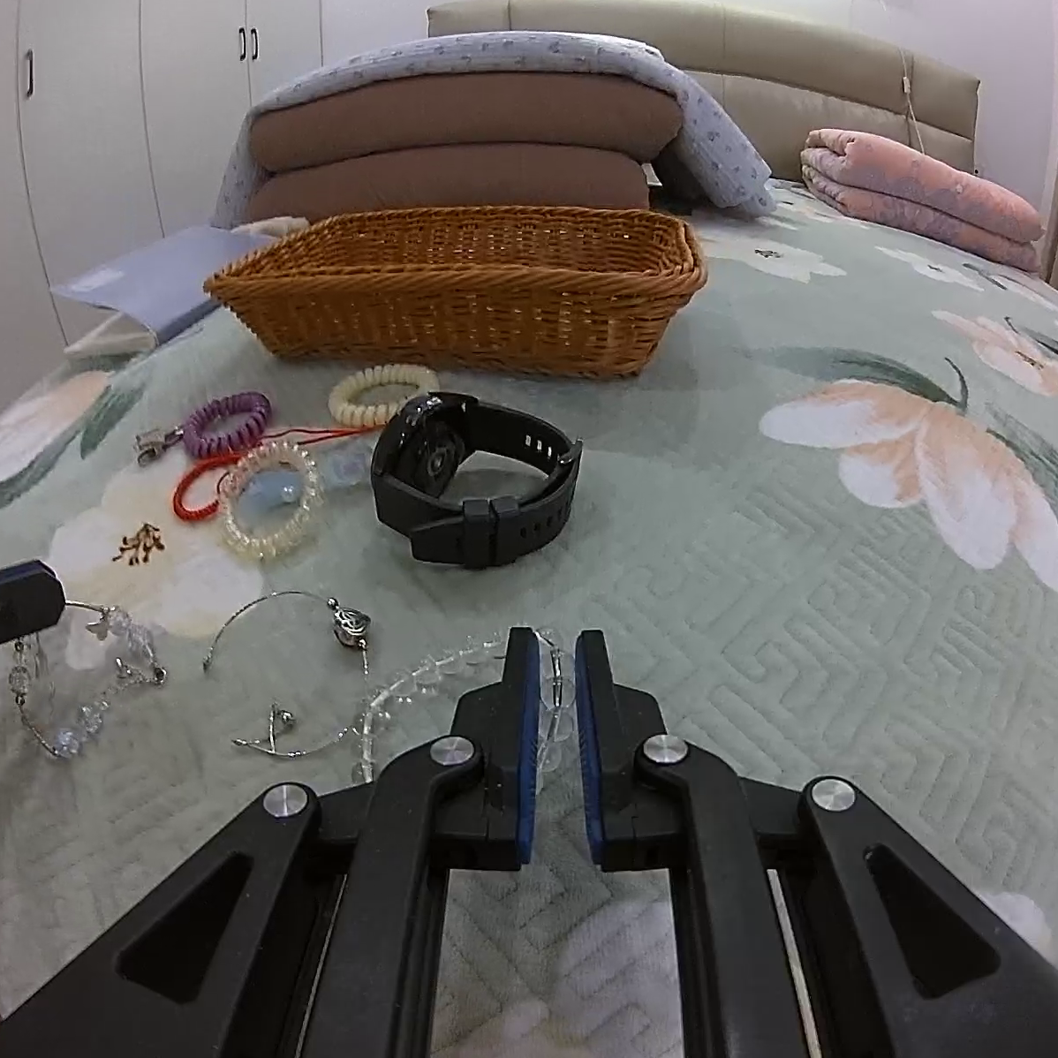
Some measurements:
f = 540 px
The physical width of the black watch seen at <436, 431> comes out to 2.6 in.
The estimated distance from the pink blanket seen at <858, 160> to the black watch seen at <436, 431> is 49.9 in.
